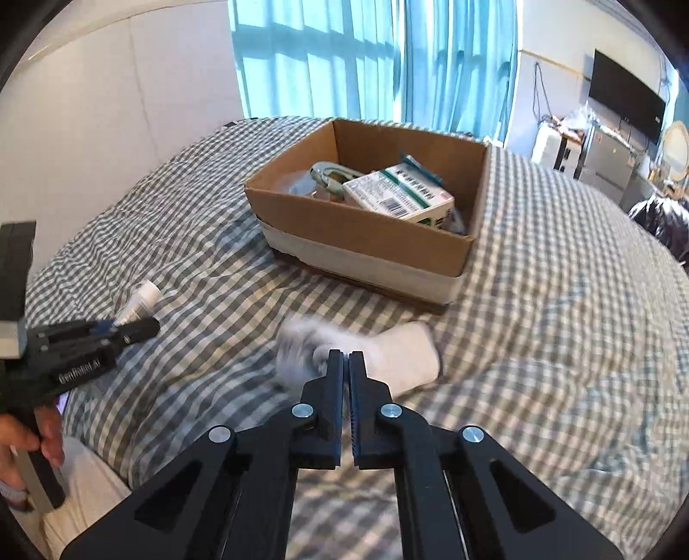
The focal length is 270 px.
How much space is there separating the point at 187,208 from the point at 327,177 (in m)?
0.30

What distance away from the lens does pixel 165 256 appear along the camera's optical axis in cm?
32.2

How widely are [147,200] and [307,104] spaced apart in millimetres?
863

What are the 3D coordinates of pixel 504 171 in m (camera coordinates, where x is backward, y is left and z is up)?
(-0.387, -0.293, 0.215)

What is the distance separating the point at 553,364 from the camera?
0.20 metres

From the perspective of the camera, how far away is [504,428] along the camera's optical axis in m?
0.16

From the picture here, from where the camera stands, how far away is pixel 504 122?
57.76 inches

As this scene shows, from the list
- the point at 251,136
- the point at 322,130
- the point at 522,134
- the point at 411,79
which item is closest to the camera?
the point at 322,130

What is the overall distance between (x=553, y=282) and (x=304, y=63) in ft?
3.92

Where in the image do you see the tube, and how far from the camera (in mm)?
[142, 300], 171 mm

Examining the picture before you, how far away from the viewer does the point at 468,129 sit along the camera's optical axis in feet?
5.70

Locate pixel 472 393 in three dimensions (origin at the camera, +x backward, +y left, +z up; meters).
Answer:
(-0.190, -0.106, -0.087)

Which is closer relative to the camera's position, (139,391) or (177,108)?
(139,391)

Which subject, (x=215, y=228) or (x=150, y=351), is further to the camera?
(x=215, y=228)

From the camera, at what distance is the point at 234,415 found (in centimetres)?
17.8

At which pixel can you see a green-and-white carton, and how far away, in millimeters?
(398, 193), 222 millimeters

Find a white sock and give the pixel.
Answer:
(405,357)

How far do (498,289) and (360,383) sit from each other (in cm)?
23.5

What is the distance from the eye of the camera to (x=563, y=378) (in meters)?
0.18

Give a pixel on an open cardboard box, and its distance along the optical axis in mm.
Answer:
[366,224], 199 mm

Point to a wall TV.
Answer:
(625, 108)

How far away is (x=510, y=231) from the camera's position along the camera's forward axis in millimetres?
306
